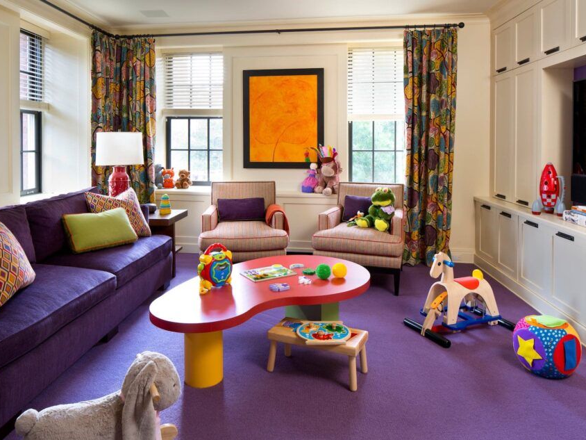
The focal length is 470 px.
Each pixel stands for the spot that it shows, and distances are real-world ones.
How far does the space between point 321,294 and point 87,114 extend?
3775mm

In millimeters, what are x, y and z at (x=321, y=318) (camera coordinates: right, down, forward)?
(176, 595, 2869)

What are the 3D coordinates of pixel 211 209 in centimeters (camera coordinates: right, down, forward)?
(-79, -10, 461)

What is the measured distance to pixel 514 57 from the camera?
420cm

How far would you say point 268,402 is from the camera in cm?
222

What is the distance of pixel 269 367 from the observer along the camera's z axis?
8.28 feet

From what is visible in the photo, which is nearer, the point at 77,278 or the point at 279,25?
the point at 77,278

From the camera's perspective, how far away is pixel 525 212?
12.4 ft

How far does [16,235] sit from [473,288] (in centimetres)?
283

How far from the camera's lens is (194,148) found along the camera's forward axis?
5708mm

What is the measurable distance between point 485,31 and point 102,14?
12.9 ft

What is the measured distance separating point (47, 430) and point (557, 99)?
3.98m

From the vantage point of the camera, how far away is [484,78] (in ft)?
15.9

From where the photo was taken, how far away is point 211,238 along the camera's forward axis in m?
4.14

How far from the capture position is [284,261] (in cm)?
333

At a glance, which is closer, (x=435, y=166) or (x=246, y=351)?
(x=246, y=351)

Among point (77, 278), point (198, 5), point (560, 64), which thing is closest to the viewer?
point (77, 278)

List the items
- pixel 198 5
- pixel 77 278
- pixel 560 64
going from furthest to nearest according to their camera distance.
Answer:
pixel 198 5
pixel 560 64
pixel 77 278

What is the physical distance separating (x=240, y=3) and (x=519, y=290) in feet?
11.7

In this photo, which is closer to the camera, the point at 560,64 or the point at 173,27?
the point at 560,64

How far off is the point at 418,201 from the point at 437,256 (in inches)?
76.8

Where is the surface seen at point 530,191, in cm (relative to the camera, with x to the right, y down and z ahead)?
(199, -24, 395)

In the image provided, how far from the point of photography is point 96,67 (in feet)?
16.5
